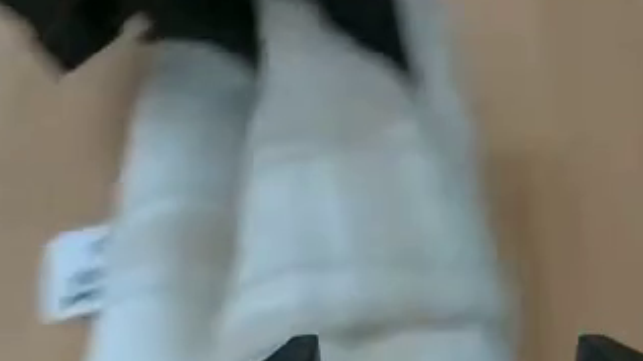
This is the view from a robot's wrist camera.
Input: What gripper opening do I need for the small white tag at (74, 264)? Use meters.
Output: 0.024 m
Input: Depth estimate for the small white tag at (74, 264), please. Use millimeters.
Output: 245 mm
